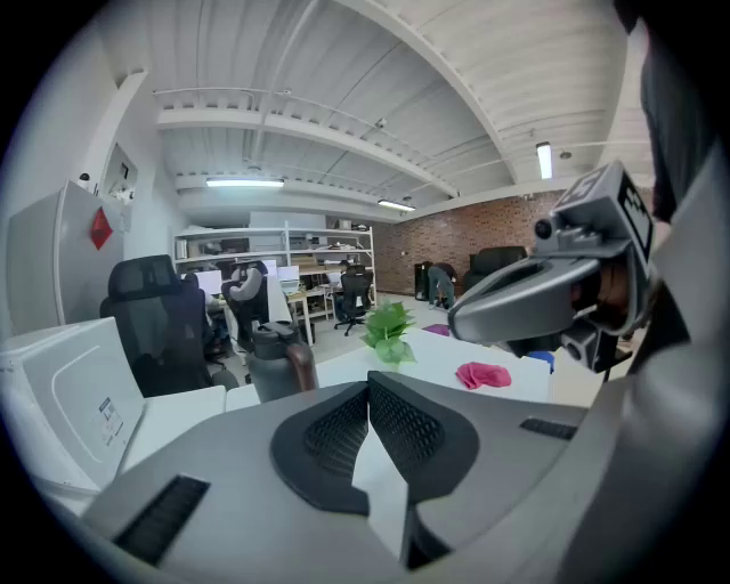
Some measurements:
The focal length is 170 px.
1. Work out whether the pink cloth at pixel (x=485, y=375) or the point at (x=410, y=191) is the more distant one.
point at (x=410, y=191)
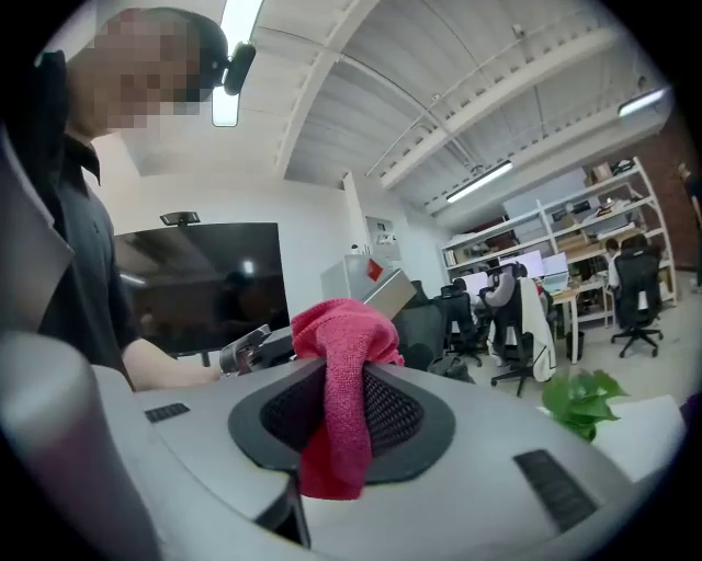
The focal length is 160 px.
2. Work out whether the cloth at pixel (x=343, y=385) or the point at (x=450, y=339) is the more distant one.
point at (x=450, y=339)
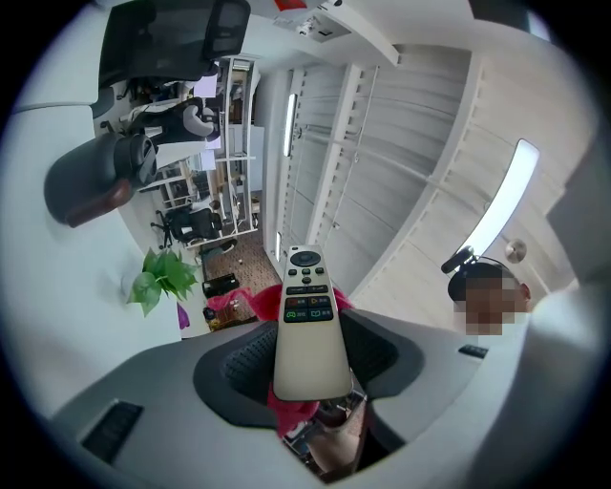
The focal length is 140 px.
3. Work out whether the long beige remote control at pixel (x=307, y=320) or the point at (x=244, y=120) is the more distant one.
point at (x=244, y=120)
